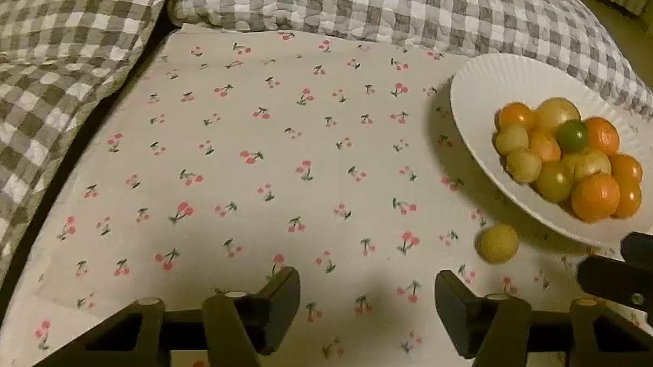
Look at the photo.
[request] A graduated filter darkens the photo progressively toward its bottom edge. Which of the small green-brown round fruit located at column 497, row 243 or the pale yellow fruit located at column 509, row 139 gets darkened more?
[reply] the small green-brown round fruit
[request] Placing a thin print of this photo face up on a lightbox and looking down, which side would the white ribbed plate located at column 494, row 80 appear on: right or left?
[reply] right
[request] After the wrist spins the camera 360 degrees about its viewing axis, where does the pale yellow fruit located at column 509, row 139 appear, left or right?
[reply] right
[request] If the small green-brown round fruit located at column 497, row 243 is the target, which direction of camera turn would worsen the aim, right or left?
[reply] left
